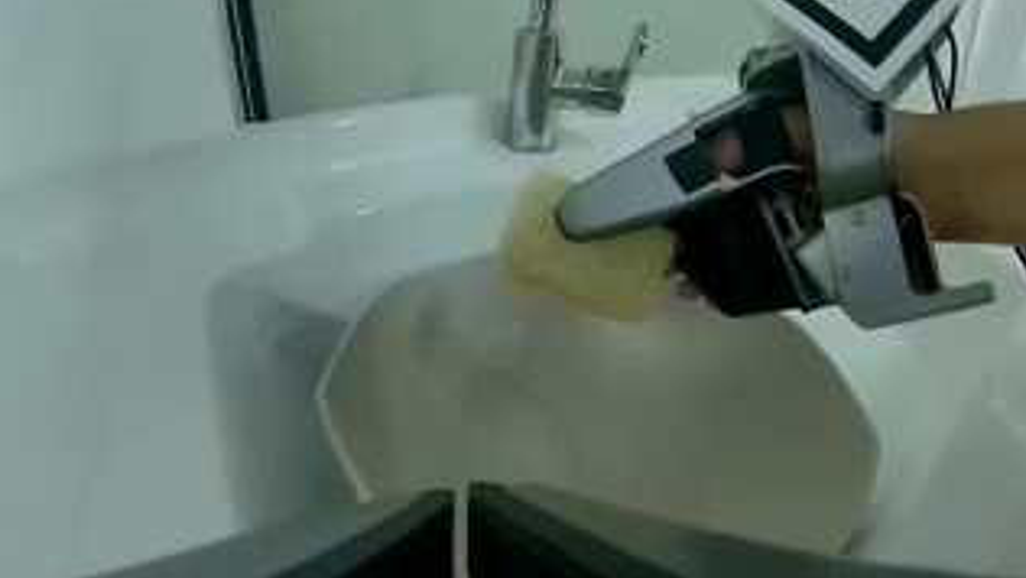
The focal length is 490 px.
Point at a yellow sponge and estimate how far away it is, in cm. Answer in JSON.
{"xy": [615, 280], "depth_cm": 23.3}
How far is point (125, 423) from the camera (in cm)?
20.0
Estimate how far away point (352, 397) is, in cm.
25.6
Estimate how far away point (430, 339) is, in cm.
35.4
